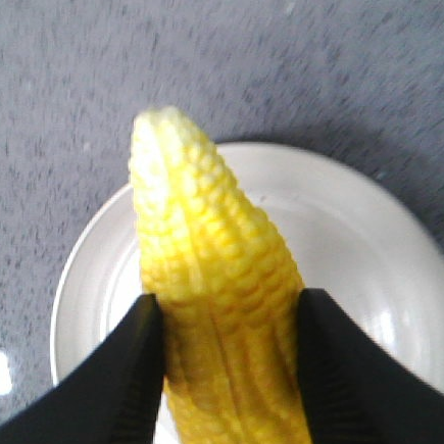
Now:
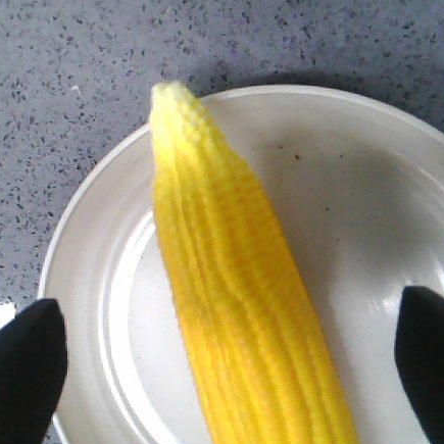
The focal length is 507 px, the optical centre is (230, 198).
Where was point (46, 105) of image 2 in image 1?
[62, 160]
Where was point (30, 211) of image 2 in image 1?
[46, 247]
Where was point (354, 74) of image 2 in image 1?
[306, 135]
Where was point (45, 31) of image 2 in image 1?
[63, 102]
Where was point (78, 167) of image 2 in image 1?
[87, 210]
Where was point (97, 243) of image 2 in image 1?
[102, 270]
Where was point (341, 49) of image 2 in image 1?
[295, 116]
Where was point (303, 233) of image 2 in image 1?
hidden
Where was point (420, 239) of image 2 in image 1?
[358, 262]
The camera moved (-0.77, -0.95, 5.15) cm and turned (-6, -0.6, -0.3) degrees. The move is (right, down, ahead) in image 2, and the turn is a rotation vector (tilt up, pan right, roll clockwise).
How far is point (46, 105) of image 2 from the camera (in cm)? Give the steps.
In image 1: (62, 160)
Lens distortion: small
With the camera's turn undone = (62, 160) rotated by (6, 0.6, 0.3) degrees = (66, 105)
Parallax in x = 66 − 46 = 20 px
Pixels from centre = 66 − 230 = -164 px
Depth = (focal length × move right − pixels from centre × move ahead) / parallax = (507 × (-0.77) − (-164) × 5.15) / 20 = (-390.39 − (-844.6)) / 20 = 454.21 / 20 = 22.7 cm
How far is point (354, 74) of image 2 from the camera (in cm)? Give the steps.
In image 1: (306, 135)
Lens distortion: small
With the camera's turn undone = (306, 135) rotated by (6, 0.6, 0.3) degrees = (313, 80)
Parallax in x = 313 − 354 = -41 px
Pixels from centre = 313 − 230 = 83 px
Depth = (focal length × move right − pixels from centre × move ahead) / parallax = (507 × (-0.77) − 83 × 5.15) / (-41) = (-390.39 − 427.45) / (-41) = -817.84 / (-41) = 19.9 cm
